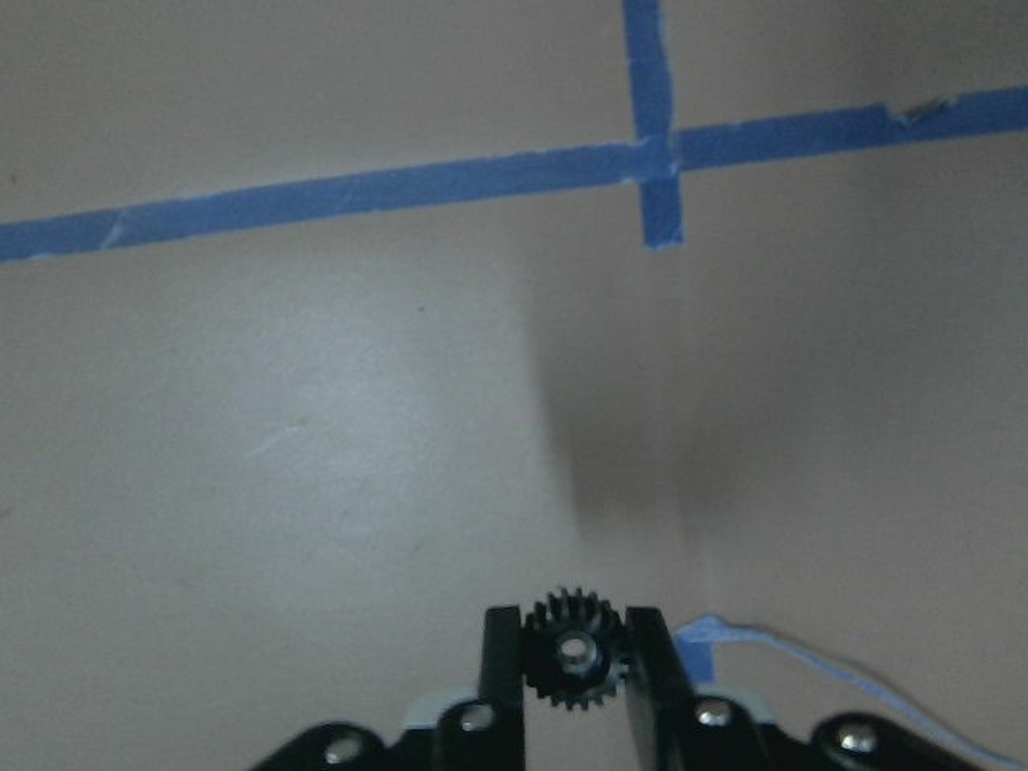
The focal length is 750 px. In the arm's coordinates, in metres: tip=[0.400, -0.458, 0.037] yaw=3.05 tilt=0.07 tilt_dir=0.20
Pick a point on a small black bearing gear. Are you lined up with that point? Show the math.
Small black bearing gear: pixel (574, 657)
Where the gripper would land: (571, 573)
Error right in the image ~ 0.000 m
Error up in the image ~ 0.006 m (measured parallel to the ground, though from here the point appears below the landing spot)
Image right, in the arm's axes = (cos(yaw), sin(yaw)) = (cos(3.05), sin(3.05)) = (-0.996, 0.091)
Image up, in the arm's axes = (-sin(yaw), cos(yaw)) = (-0.091, -0.996)
Move = error right * image right + error up * image up = 0.000 * (-0.996, 0.091) + 0.006 * (-0.091, -0.996) = (-0.001, -0.006) m
Goal = tip + move = (0.400, -0.458) + (-0.001, -0.006) = (0.399, -0.464) m
Distance to move = sqrt((-0.001)**2 + (-0.006)**2) = 0.006 m
Lined up (within 0.02 m)? 0.006 < 0.02, so yes
